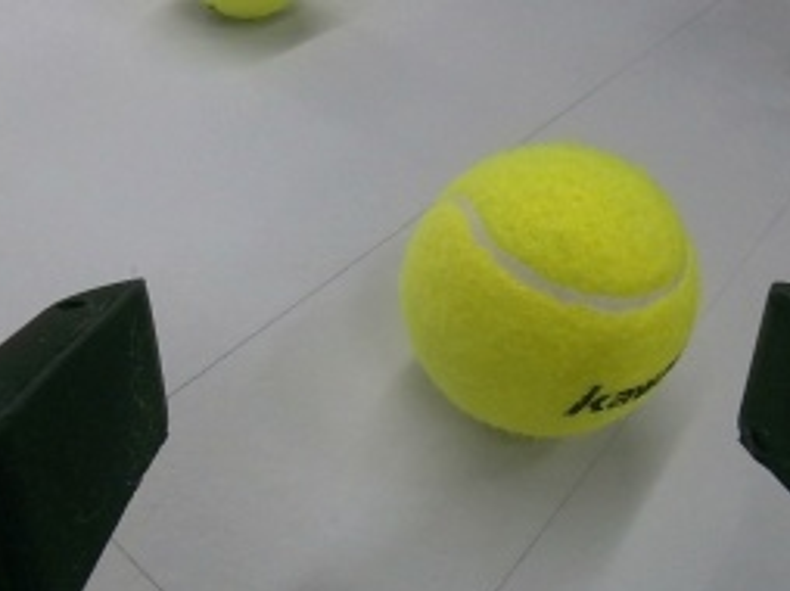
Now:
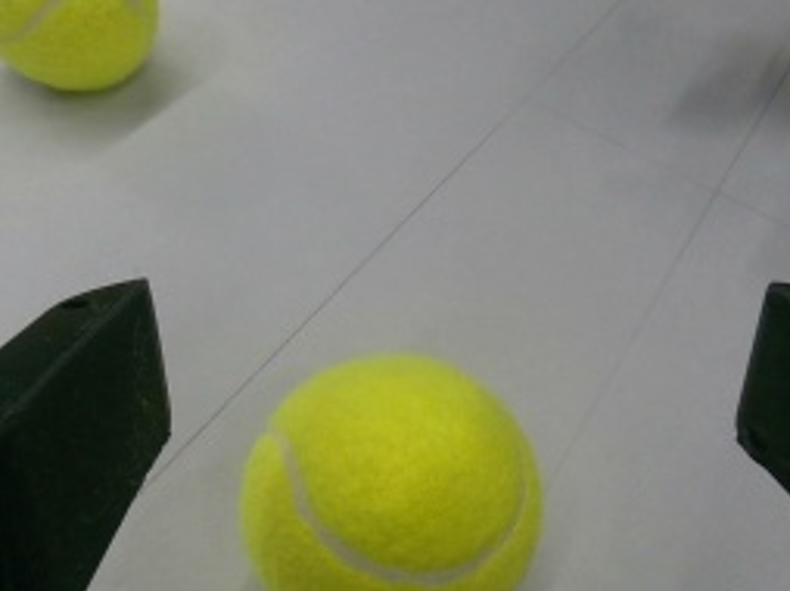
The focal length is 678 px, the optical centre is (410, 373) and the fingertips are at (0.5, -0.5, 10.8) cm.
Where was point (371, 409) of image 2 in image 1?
[548, 158]
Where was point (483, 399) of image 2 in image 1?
[649, 176]
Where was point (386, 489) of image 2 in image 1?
[566, 213]
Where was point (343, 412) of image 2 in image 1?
[523, 162]
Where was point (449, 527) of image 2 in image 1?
[626, 253]
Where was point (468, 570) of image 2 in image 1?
[638, 304]
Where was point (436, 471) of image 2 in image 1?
[613, 204]
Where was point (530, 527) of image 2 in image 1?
[691, 294]
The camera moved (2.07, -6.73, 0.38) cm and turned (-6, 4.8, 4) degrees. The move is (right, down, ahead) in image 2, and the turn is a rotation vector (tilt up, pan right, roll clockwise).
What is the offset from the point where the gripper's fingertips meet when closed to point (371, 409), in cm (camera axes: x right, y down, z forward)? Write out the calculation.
Match in image 1: (548, 158)
Lens distortion: small
Without the rotation = (548, 158) rotated by (6, -4.8, -4) degrees = (476, 73)
Shift in y = 73 - 409 = -336 px
Pixels from centre = 73 - 373 = -300 px
Depth = (focal length * move down - pixels from centre * move ahead) / shift = (678 * (-6.73) - (-300) * 0.38) / (-336) = (-4562.94 - (-114)) / (-336) = -4448.94 / (-336) = 13.2 cm
Right of the camera = (x - centre x) * depth / focal length = (371 - 410) * 13.2 / 678 = -0.8 cm
Down from the camera = (y - centre y) * depth / focal length = (409 - 373) * 13.2 / 678 = 0.7 cm
Offset = (right, down, depth) - fingertips = (-0.8, 0.7, 13.2) - (0.5, -0.5, 10.8) = (-1.3, 1.2, 2.4) cm
Between the fingers? no
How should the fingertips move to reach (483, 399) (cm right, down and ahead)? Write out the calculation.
Match in image 1: (649, 176)
Lens distortion: small
Without the rotation = (649, 176) rotated by (6, -4.8, -4) degrees = (578, 88)
Shift in y = 88 - 399 = -311 px
Pixels from centre = 88 - 373 = -285 px
Depth = (focal length * move down - pixels from centre * move ahead) / shift = (678 * (-6.73) - (-285) * 0.38) / (-311) = (-4562.94 - (-108.3)) / (-311) = -4454.64 / (-311) = 14.3 cm
Right of the camera = (x - centre x) * depth / focal length = (483 - 410) * 14.3 / 678 = 1.5 cm
Down from the camera = (y - centre y) * depth / focal length = (399 - 373) * 14.3 / 678 = 0.5 cm
Offset = (right, down, depth) - fingertips = (1.5, 0.5, 14.3) - (0.5, -0.5, 10.8) = (1.0, 1.0, 3.5) cm
Between the fingers? no
